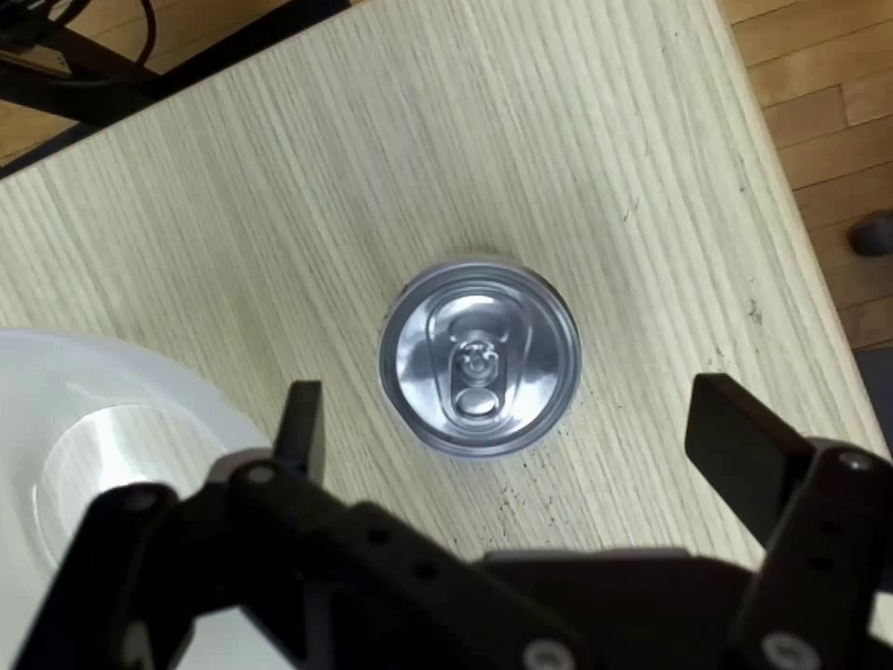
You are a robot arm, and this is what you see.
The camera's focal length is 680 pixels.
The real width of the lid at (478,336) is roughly 5.3 cm.
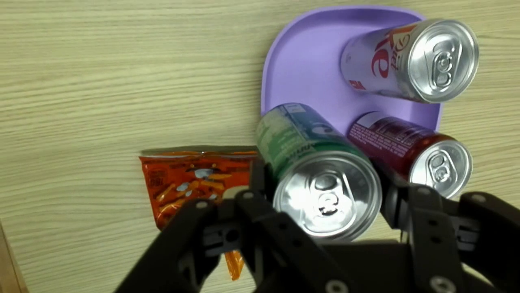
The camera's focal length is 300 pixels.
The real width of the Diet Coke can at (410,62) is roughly 5.1 cm.
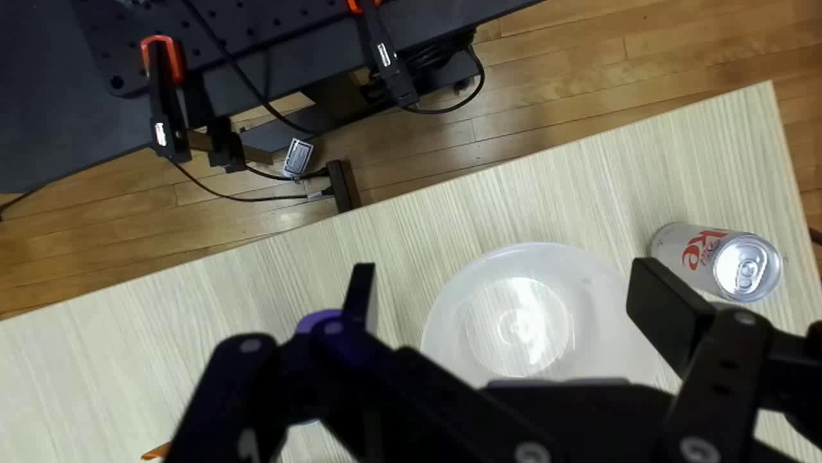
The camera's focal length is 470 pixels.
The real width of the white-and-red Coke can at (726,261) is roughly 5.4 cm.
